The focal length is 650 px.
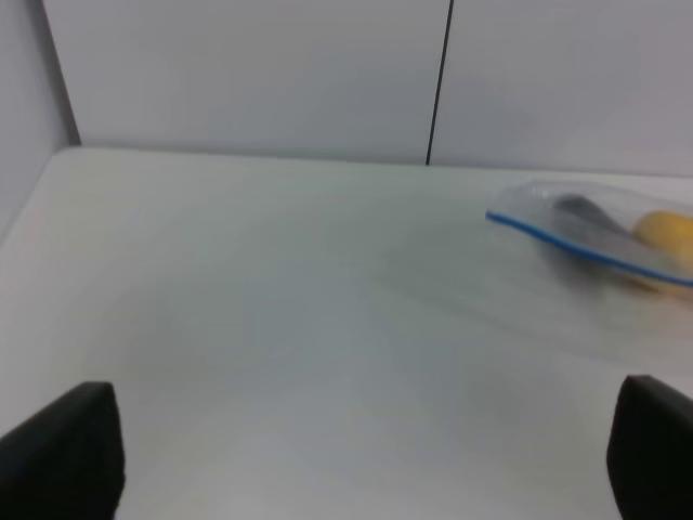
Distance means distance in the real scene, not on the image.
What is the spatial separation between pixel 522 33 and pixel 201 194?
35.2 cm

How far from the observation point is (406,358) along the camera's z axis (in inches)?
20.93

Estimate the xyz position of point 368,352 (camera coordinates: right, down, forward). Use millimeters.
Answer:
(13, 72, 533)

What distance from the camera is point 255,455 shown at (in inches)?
17.59

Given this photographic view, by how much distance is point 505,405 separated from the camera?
0.499 metres

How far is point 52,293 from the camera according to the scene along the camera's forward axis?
21.78 inches

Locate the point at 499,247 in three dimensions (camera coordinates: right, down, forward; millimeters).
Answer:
(143, -16, 640)

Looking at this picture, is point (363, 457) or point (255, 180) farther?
point (255, 180)

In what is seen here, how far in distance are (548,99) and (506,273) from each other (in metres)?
0.207

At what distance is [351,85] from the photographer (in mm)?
678

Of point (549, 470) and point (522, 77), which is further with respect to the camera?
point (522, 77)

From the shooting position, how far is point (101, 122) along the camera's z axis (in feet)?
2.328

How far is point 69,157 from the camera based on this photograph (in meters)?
0.696

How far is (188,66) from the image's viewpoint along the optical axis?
0.663m

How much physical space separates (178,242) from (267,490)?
0.279 meters

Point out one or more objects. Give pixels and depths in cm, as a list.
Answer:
- bag (606, 232): 64.2 cm

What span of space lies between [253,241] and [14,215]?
22.5 cm

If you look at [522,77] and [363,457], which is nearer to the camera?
[363,457]
